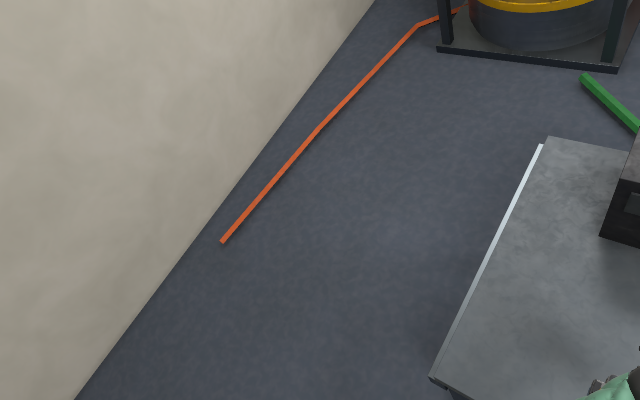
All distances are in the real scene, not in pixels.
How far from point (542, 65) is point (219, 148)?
208.8 cm

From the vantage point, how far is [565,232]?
1.222 metres

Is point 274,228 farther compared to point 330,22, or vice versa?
point 330,22

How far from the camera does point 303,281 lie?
2.399 meters

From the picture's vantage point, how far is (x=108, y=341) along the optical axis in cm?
254.8

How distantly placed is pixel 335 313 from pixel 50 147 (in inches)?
62.10

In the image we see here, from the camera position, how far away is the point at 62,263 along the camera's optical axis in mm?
2182

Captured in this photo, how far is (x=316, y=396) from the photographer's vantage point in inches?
80.27

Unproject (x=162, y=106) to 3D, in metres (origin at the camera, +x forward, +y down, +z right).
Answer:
(2.360, -0.513, -0.864)

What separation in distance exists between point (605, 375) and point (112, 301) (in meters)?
2.388

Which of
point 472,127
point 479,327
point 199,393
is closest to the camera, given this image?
point 479,327

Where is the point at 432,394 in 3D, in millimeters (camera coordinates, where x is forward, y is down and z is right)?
(1880, 850, 492)

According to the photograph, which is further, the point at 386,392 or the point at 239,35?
the point at 239,35

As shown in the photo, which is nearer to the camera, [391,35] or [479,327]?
[479,327]

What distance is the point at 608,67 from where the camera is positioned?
243.9 centimetres

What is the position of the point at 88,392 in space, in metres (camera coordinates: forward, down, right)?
(2.474, 1.107, -1.331)

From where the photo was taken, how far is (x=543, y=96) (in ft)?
8.321

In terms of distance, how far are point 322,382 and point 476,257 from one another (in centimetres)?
97.2

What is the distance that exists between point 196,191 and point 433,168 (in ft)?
4.824

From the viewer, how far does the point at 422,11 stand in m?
3.346

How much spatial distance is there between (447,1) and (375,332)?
81.15 inches

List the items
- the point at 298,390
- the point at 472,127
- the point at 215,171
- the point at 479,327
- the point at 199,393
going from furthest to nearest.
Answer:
1. the point at 215,171
2. the point at 472,127
3. the point at 199,393
4. the point at 298,390
5. the point at 479,327

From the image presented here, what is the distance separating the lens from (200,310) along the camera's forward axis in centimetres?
252.3
